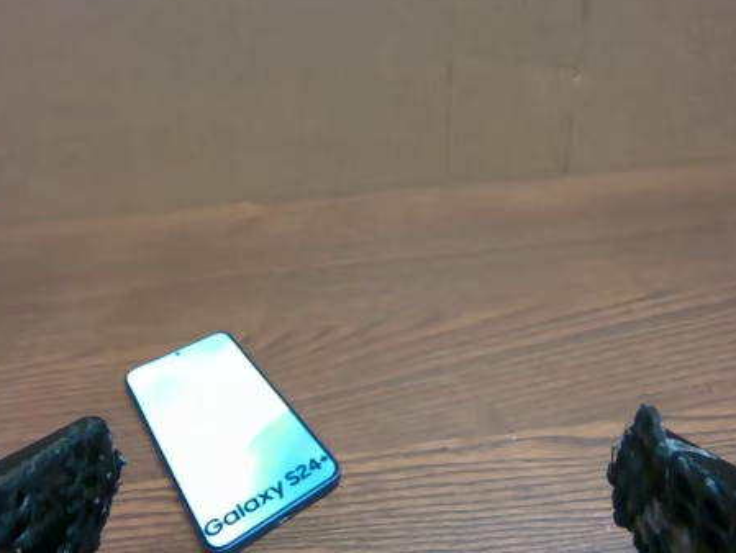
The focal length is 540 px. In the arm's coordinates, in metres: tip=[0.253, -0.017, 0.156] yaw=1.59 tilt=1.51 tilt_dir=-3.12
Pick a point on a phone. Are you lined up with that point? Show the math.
Phone: pixel (251, 463)
Spot straight below the gripper: below the image
Error right in the image: about -0.073 m
Error up in the image: about 0.128 m
Image right, in the arm's axes = (cos(yaw), sin(yaw)) = (cos(1.59), sin(1.59)) = (-0.019, 1.000)
Image up, in the arm's axes = (-sin(yaw), cos(yaw)) = (-1.000, -0.019)
Move = error right * image right + error up * image up = -0.073 * (-0.019, 1.000) + 0.128 * (-1.000, -0.019) = (-0.127, -0.075) m
Goal = tip + move = (0.253, -0.017) + (-0.127, -0.075) = (0.126, -0.092) m
Length of the move = sqrt((-0.127)^2 + (-0.075)^2) = 0.147 m
Lined up (within 0.02 m)? 0.147 >= 0.02, so no
